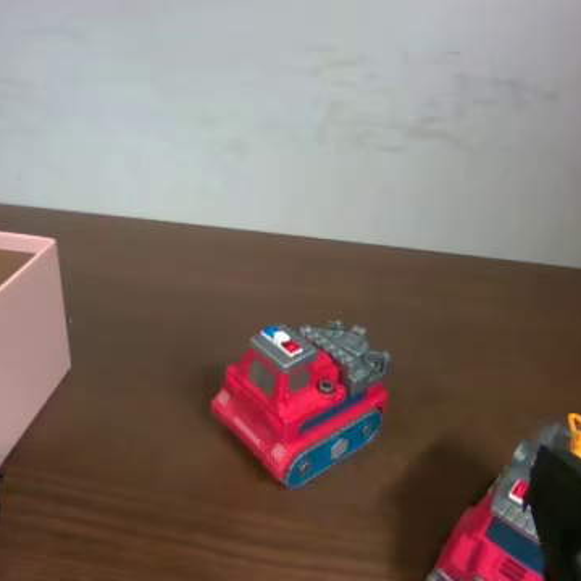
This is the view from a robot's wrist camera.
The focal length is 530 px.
(1) The red toy truck at (302, 397) within 14 cm of the fingers' ends?
Solution: no
